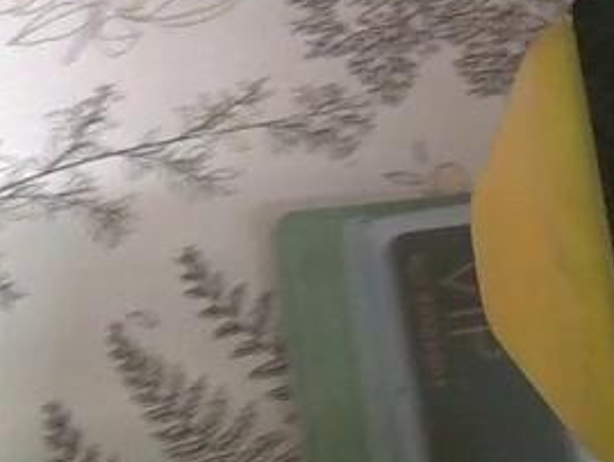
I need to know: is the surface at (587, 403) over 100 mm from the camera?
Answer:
Nope
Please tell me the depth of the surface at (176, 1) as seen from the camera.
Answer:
Roughly 197 mm
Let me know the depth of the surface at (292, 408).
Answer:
Roughly 172 mm
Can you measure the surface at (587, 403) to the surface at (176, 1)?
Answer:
Roughly 155 mm
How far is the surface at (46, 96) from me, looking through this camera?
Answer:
Roughly 189 mm
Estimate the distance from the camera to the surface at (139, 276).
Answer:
Roughly 179 mm
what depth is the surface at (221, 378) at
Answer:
Roughly 173 mm
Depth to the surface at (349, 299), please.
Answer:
Roughly 167 mm
